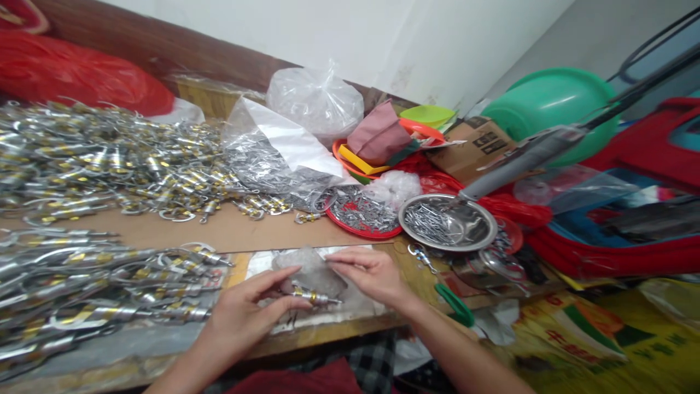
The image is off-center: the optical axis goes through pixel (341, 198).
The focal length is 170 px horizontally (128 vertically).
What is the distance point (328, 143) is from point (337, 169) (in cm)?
23.4

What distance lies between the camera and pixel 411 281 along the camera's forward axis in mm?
356

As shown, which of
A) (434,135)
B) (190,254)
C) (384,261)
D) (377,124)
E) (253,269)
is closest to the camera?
(384,261)

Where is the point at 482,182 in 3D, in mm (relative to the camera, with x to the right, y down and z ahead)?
(228, -34, 280)

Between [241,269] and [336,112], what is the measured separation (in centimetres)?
51.7

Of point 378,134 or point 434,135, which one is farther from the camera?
point 434,135

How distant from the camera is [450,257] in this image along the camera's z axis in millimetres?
421

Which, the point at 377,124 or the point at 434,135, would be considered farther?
the point at 434,135

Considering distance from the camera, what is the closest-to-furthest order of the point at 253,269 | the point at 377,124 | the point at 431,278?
1. the point at 253,269
2. the point at 431,278
3. the point at 377,124

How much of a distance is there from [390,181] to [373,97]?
1.408 ft

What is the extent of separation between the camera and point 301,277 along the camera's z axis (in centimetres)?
25.1

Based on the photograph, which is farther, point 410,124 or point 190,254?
point 410,124

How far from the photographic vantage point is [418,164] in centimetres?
56.7

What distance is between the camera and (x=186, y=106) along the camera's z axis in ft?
1.807

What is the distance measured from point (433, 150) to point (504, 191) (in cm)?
31.0

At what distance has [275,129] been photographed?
0.413 m

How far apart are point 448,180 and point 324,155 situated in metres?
0.386

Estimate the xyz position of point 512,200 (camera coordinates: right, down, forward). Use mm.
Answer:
(529, 9, 536)

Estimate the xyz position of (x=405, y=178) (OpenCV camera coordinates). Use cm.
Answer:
(18.5, -7.6, 50.1)

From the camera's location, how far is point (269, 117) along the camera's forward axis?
401 millimetres

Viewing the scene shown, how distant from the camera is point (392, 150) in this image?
440mm

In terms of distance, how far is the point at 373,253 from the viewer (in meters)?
0.224

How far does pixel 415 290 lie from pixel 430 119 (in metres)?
0.726
